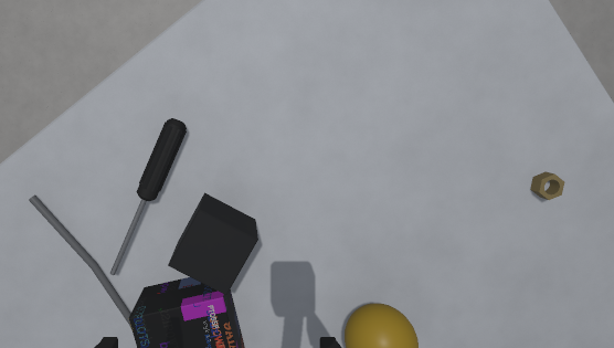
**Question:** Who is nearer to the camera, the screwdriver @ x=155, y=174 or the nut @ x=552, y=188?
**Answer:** screwdriver

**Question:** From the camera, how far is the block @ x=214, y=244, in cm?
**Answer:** 27.6

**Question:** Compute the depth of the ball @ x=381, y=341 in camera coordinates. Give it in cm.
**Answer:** 31.1

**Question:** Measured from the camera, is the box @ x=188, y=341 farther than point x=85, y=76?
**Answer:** no

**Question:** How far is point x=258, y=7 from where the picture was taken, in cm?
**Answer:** 29.5

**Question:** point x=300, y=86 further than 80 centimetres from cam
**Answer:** no

